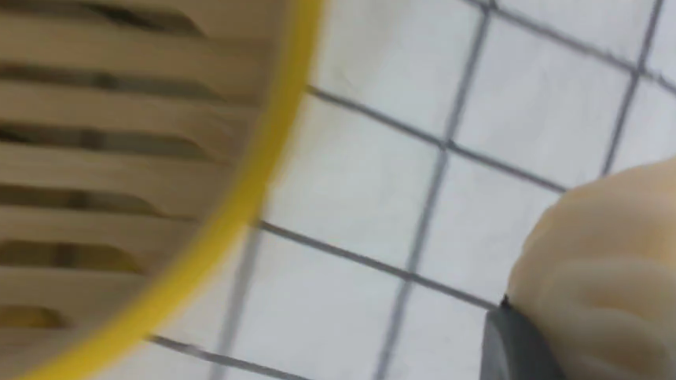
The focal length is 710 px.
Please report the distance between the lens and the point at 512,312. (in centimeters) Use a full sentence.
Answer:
Along the camera's viewing axis, the point at 512,312 is 11.1 cm out.
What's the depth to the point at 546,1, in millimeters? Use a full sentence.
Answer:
The distance between the lens and the point at 546,1 is 224 mm.
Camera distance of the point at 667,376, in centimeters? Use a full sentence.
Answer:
Along the camera's viewing axis, the point at 667,376 is 9.6 cm out.
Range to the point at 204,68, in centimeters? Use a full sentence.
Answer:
The camera sees the point at 204,68 at a depth of 18.0 cm.
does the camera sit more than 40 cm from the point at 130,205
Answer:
nope
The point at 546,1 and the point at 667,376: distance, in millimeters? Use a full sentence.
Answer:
The 3D distance between the point at 546,1 and the point at 667,376 comes to 153 mm.
